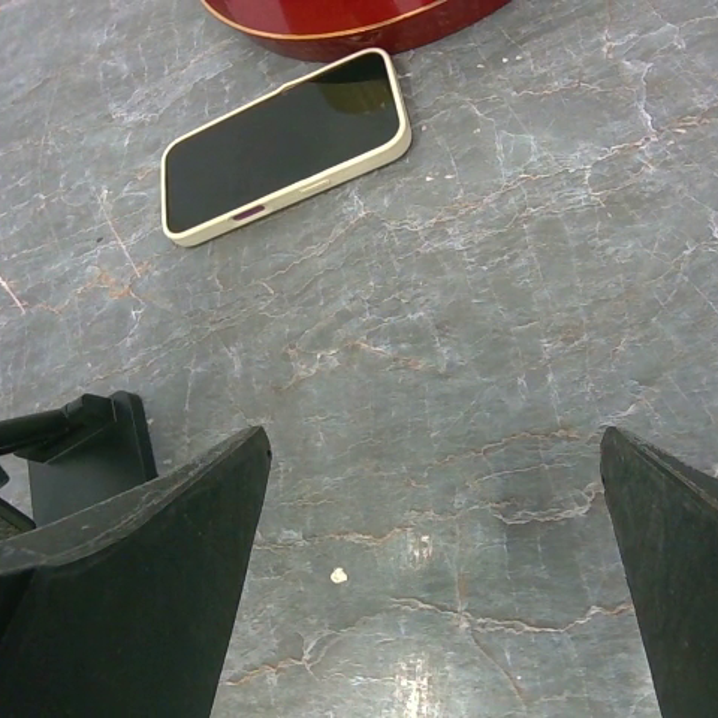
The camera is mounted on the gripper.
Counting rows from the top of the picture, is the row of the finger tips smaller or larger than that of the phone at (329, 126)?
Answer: The row number is larger for the finger tips.
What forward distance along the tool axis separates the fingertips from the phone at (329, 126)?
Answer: Estimated 22.0 centimeters.
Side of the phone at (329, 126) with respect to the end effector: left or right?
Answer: Easy: left.
